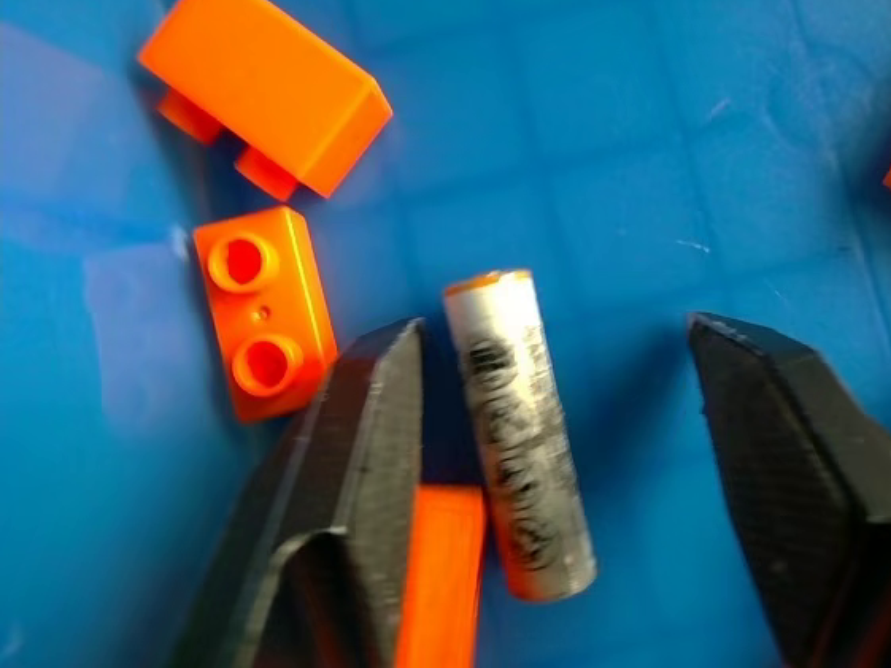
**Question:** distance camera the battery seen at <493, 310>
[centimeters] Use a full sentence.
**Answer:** The distance between the lens and the battery seen at <493, 310> is 9 centimeters.

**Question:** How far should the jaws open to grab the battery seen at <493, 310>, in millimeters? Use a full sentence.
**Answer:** Side to side, the width of the battery seen at <493, 310> is about 13 millimeters.

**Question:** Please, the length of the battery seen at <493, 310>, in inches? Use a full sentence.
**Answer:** The span of the battery seen at <493, 310> along its longest direction is 2 inches.

